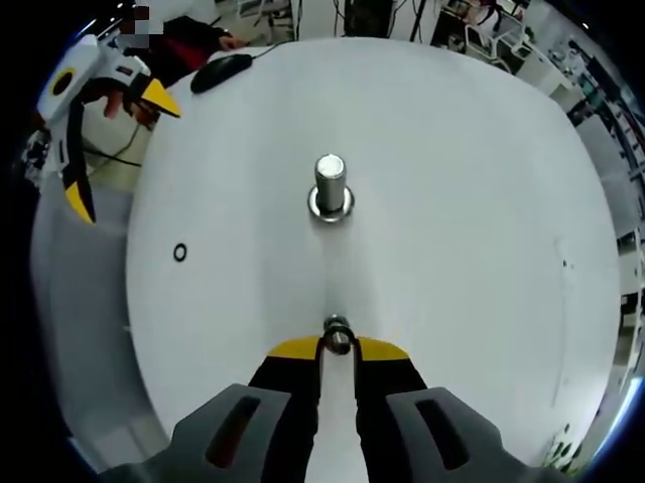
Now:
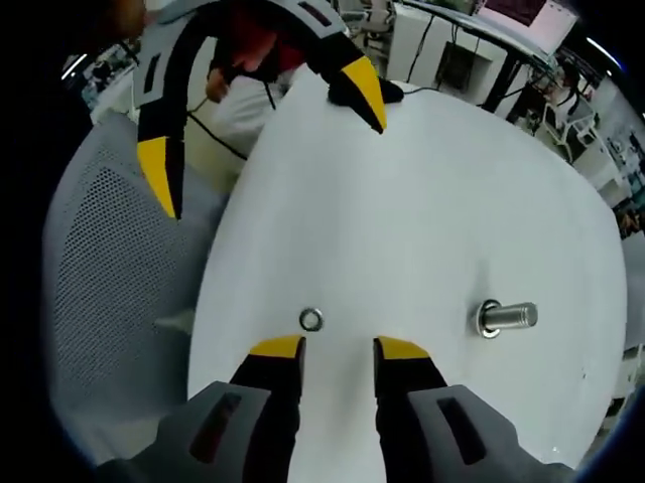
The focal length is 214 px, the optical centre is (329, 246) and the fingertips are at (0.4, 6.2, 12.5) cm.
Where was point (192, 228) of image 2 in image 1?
[108, 230]
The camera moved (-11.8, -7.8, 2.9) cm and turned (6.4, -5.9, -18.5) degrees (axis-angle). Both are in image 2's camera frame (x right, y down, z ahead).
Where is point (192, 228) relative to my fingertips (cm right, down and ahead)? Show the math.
Same point in image 1: (108, 230)
Lens distortion: too large to triangulate
Depth: about 17.7 cm
Right of the camera: about -13.3 cm
Down from the camera: about -1.7 cm
Offset = (right, down, depth) - fingertips = (-13.3, -1.7, 17.7) - (0.4, 6.2, 12.5) = (-13.7, -7.9, 5.2) cm
Would the fingertips close on that exact spot? no
